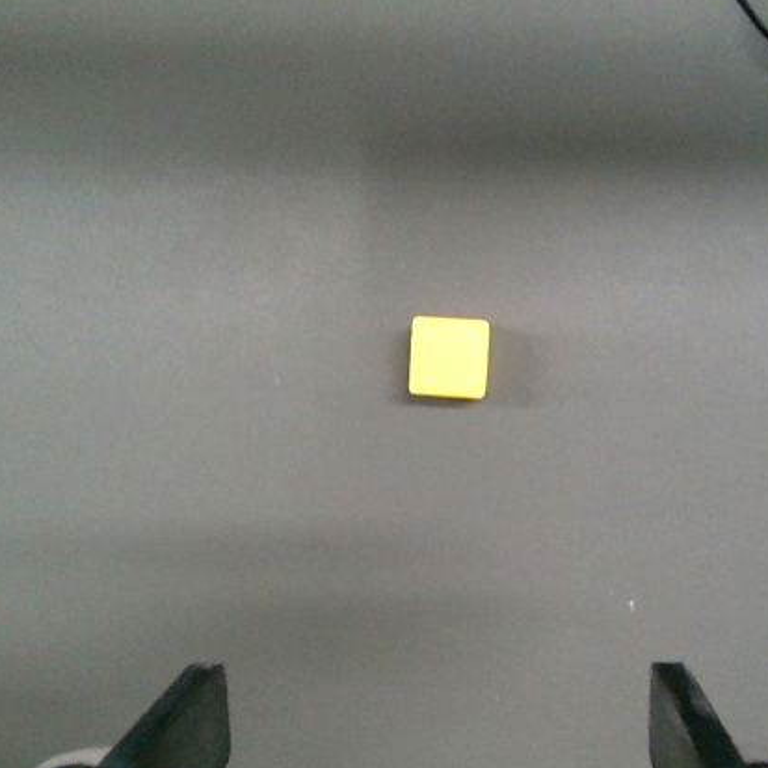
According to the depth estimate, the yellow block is 18.5in from the camera.
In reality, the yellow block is 2.0in wide.
